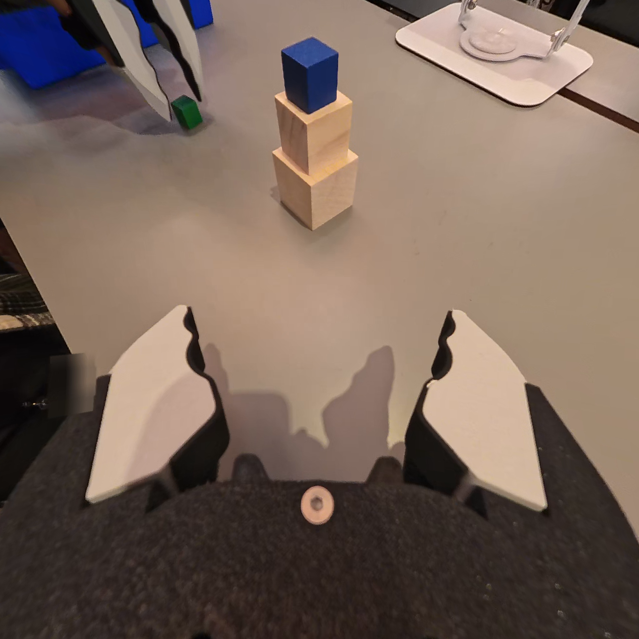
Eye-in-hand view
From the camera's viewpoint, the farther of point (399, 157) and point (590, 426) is point (399, 157).
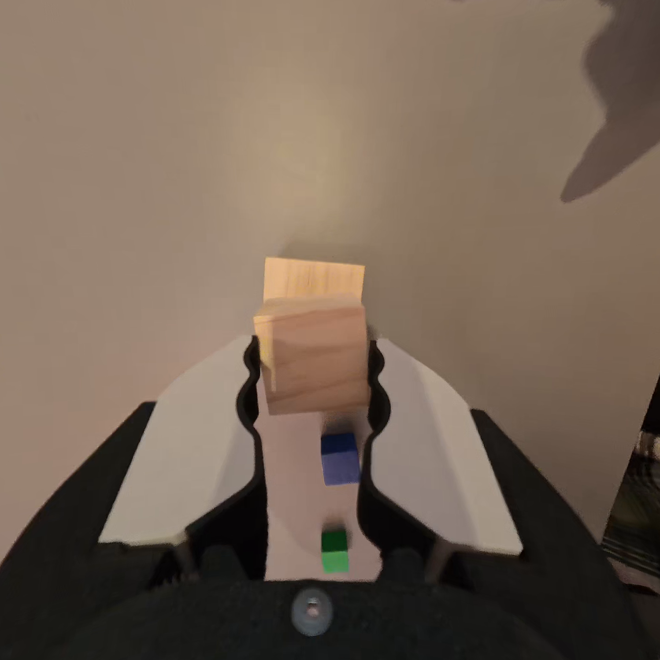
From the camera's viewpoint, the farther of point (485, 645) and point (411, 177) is point (411, 177).
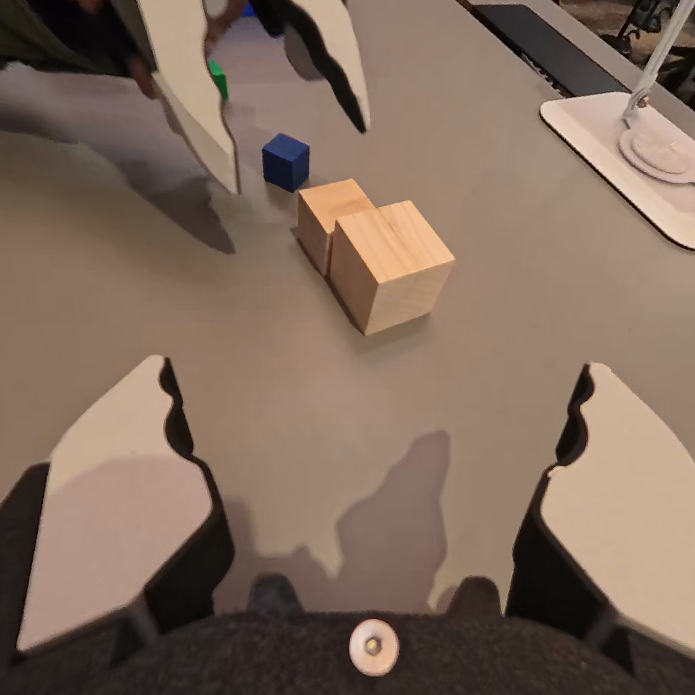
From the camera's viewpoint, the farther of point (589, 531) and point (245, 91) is point (245, 91).
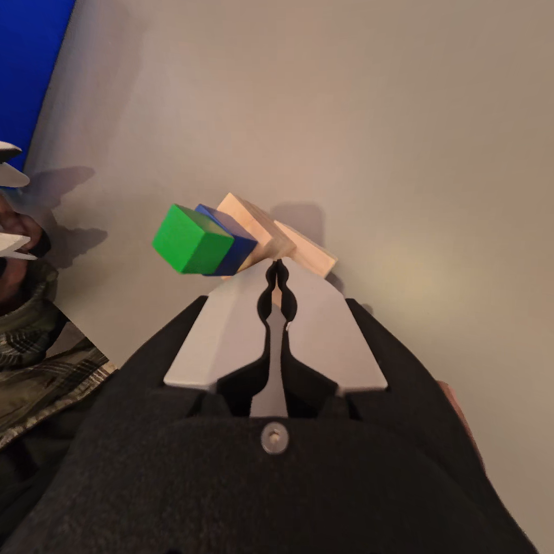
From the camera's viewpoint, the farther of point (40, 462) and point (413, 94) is point (40, 462).
